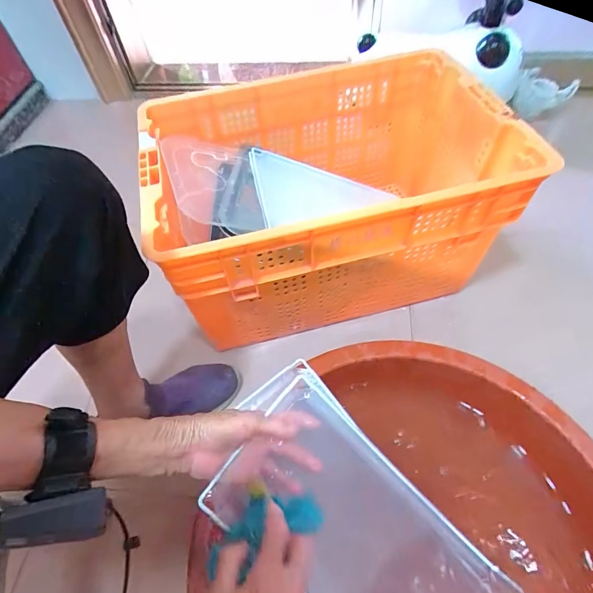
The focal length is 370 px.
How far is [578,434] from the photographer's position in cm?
48.3

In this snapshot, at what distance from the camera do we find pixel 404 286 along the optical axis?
69.6 cm

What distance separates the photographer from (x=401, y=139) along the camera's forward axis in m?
0.844

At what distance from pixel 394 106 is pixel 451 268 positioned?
1.209 feet

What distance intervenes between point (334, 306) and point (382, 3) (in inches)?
37.54

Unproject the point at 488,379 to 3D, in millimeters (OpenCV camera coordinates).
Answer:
(279, 121, 537)

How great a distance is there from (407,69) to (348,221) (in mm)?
425

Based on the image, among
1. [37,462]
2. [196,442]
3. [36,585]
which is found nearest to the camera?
[37,462]

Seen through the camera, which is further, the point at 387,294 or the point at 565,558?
the point at 387,294

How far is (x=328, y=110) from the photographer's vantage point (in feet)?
2.486

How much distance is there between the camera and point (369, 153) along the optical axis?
2.847 ft

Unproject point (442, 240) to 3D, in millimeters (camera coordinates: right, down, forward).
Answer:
(230, -88, 589)

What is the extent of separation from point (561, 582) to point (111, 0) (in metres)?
1.768

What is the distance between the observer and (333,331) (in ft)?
2.449

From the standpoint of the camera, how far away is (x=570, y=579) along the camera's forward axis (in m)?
0.449

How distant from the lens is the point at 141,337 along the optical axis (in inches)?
28.75

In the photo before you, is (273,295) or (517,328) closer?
(273,295)

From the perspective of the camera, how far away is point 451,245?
0.609 m

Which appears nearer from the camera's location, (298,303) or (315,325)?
(298,303)

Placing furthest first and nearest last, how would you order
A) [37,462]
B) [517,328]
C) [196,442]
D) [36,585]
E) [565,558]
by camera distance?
[517,328] > [36,585] > [565,558] > [196,442] > [37,462]

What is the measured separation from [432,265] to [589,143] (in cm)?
104.7

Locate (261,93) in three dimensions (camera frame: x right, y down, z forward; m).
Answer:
(-0.062, -0.358, 0.658)

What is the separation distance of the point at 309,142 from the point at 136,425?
68.3 centimetres
